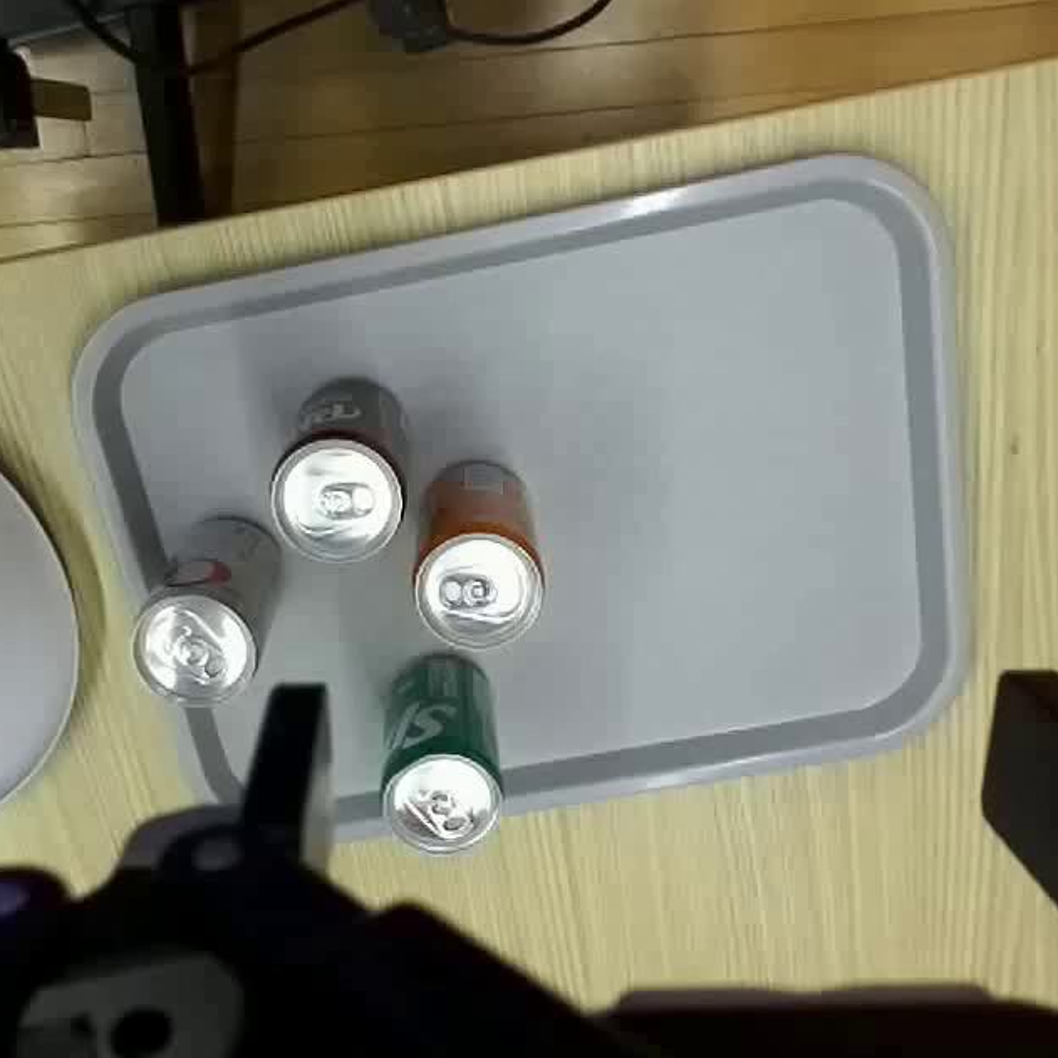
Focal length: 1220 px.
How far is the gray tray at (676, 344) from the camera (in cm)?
63.7
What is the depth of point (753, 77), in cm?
122.0
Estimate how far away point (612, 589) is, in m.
0.63
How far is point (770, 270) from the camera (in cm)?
56.6
